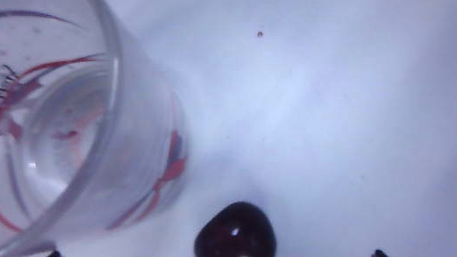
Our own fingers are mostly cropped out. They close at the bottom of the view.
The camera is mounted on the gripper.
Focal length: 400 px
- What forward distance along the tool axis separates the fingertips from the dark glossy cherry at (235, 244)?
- Roughly 3.1 cm.
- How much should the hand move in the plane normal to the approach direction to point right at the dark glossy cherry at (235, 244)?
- Right by 0.1 cm and down by 3.6 cm.
